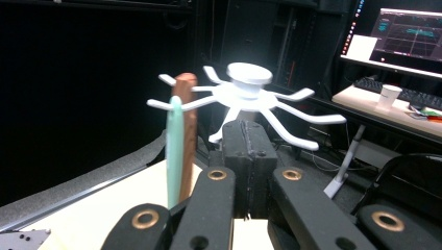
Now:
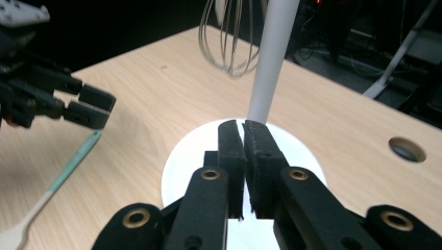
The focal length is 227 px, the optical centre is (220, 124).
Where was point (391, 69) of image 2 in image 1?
[344, 168]
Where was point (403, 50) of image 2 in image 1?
[351, 154]
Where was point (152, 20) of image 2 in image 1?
[134, 120]
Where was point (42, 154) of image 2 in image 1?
out of view
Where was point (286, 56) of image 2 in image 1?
hidden
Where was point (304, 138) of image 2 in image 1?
out of view
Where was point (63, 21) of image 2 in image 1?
[50, 125]
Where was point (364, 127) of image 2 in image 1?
out of view
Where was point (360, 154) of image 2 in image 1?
out of view
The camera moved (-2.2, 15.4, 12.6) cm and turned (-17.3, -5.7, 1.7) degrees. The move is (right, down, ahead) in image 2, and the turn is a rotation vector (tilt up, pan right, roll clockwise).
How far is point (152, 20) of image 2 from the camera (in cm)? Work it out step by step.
Same point in image 1: (134, 120)
Lens distortion: small
Without the rotation = (134, 120) rotated by (17.3, 5.7, -1.7) degrees = (154, 53)
Shift in y = 53 - 20 = 33 px
Pixels from centre = 53 - 124 = -71 px
Depth = (focal length × move down - pixels from centre × move ahead) / shift = (227 × 15.4 - (-71) × 12.6) / 33 = (3495.8 - (-894.6)) / 33 = 4390.4 / 33 = 133.0 cm
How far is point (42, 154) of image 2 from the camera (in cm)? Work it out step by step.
Same point in image 1: out of view, so can't triangulate
Depth by eye ≈ 32.2 cm
